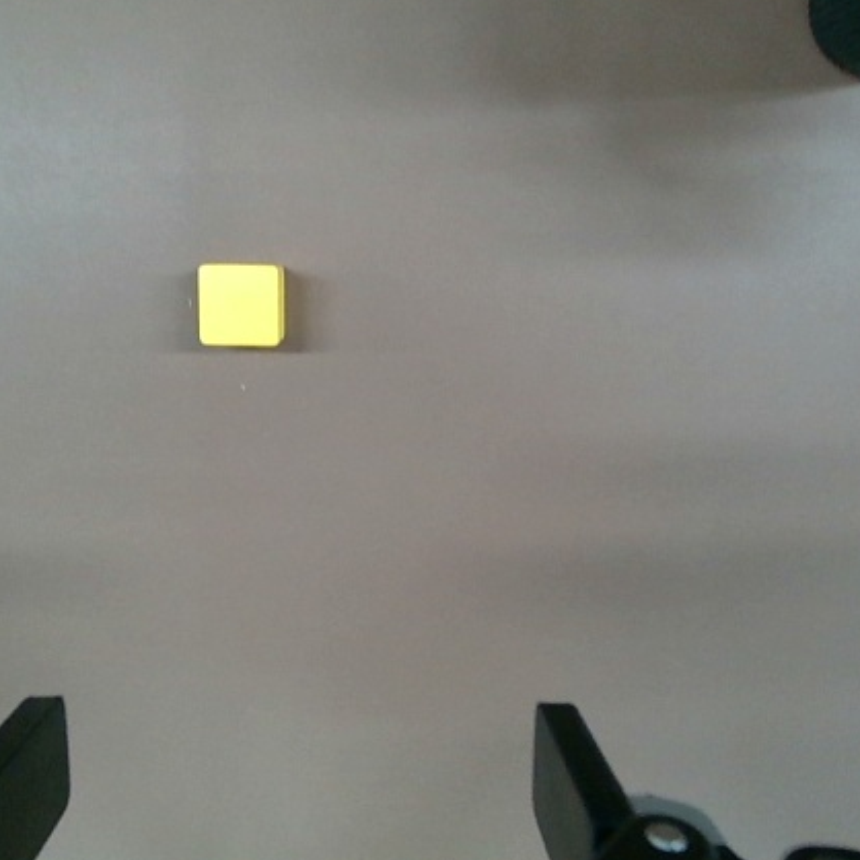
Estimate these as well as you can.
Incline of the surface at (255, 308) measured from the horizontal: 1°
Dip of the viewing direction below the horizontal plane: 78°
